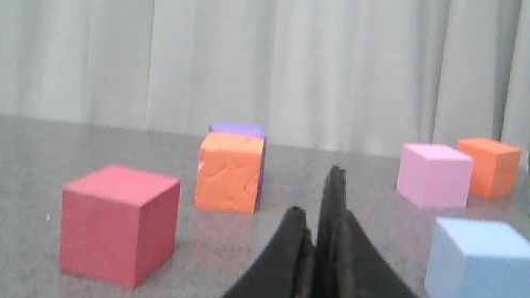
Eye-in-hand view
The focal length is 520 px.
To grasp the red cube, the gripper must open about 0.081 m.
